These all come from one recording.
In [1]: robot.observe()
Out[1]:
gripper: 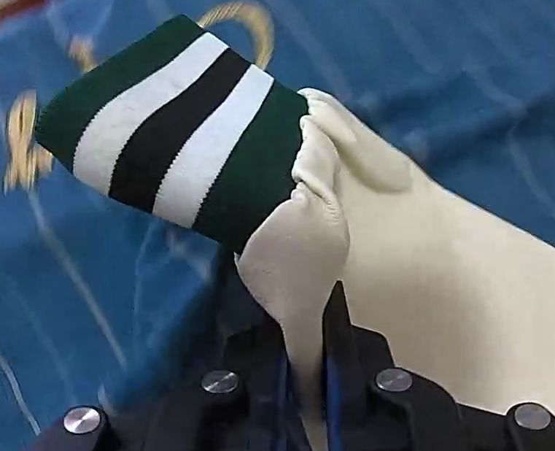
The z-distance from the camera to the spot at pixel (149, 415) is seven centimetres.
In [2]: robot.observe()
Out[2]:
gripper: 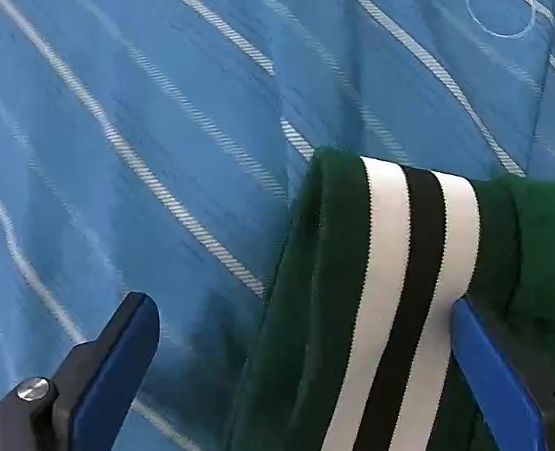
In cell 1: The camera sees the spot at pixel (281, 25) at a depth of twenty-one centimetres.
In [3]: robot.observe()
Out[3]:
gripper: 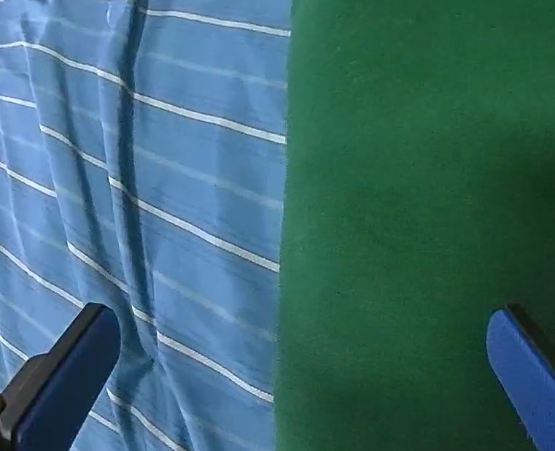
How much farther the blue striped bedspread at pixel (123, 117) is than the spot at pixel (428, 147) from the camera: sixteen centimetres.
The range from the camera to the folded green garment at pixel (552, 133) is eleven centimetres.
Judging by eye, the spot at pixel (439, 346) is thirteen centimetres from the camera.
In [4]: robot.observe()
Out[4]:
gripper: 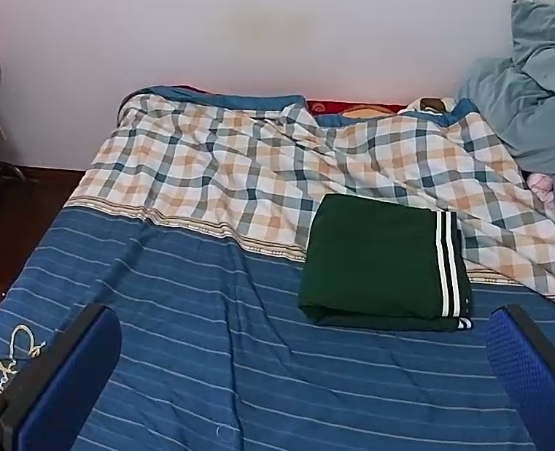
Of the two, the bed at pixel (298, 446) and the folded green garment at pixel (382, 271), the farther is the folded green garment.
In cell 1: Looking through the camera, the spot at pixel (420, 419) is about seven centimetres away.
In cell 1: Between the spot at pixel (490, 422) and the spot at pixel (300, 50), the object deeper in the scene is the spot at pixel (300, 50).
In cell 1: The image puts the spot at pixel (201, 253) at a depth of seventeen centimetres.
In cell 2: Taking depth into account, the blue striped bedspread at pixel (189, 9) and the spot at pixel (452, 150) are twelve centimetres apart.
